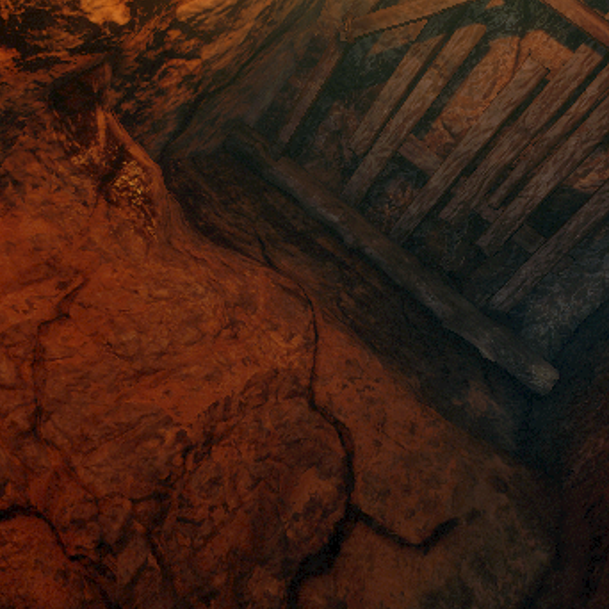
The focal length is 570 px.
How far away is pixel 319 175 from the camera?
6854mm

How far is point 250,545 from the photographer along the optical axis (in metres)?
3.70

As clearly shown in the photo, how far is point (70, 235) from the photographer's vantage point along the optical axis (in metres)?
4.09

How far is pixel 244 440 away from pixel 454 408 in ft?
8.49

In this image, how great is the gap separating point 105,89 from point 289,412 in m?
2.72

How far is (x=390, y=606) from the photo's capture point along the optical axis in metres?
3.89

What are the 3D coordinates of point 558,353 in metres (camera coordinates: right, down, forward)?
(2.97, 0.53, 6.70)

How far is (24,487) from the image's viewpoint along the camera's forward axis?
2.94m

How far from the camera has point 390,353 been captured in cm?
591

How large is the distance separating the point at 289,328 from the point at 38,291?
194cm

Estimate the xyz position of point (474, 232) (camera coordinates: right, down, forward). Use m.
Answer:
(1.97, -0.86, 6.49)

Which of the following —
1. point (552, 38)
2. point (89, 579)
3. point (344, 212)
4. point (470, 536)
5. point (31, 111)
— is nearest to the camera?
point (89, 579)

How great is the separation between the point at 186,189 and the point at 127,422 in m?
2.87

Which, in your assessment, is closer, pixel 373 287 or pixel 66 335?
pixel 66 335

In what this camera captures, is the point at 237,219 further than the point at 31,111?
Yes

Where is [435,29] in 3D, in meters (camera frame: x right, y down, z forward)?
(1.29, -2.72, 5.30)

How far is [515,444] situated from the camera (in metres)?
5.80

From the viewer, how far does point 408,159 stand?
6.05 metres

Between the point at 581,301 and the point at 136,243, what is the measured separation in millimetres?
5054

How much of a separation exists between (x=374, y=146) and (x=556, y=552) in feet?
13.3

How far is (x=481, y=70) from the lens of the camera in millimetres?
5549

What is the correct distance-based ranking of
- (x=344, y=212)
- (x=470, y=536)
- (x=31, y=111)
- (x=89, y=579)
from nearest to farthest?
(x=89, y=579) < (x=31, y=111) < (x=470, y=536) < (x=344, y=212)
